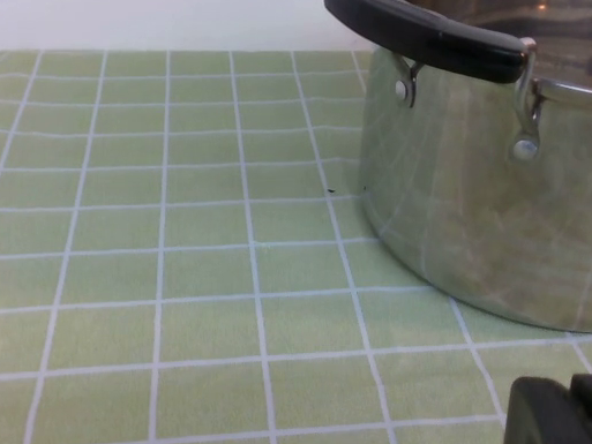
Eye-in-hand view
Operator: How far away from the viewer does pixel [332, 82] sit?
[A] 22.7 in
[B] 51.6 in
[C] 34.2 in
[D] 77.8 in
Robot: [A]
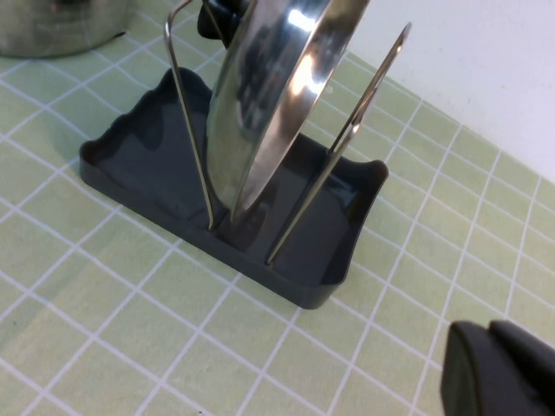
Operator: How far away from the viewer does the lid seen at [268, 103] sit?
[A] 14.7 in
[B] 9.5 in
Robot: [B]
